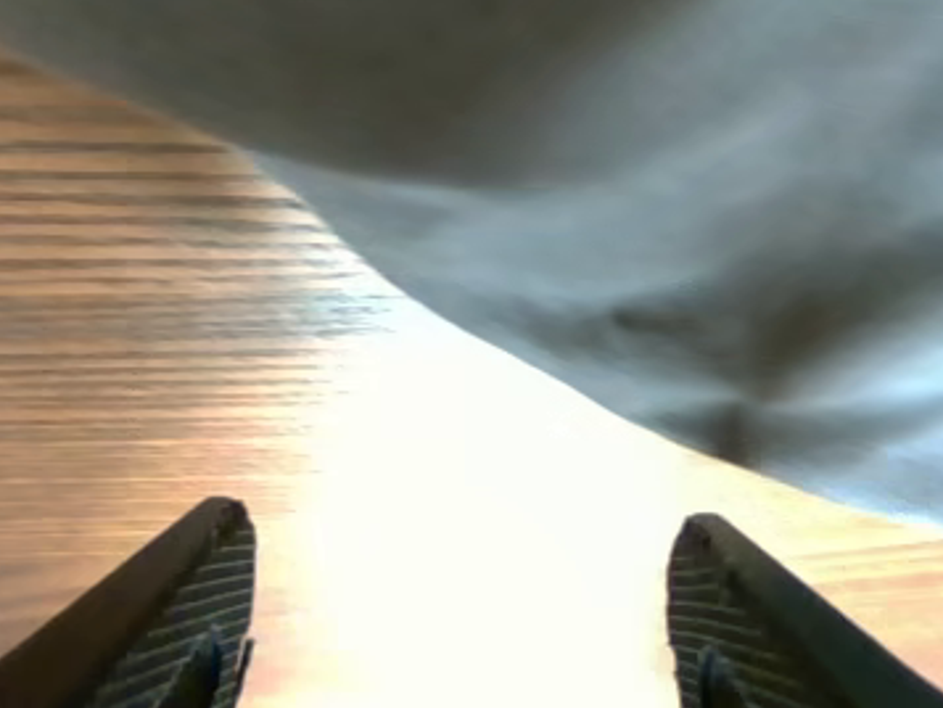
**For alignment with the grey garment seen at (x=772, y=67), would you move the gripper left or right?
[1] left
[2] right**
2

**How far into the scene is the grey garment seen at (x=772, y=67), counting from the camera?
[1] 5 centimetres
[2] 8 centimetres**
2

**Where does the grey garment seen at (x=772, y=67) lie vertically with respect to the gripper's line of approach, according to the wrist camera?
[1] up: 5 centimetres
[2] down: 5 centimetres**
1

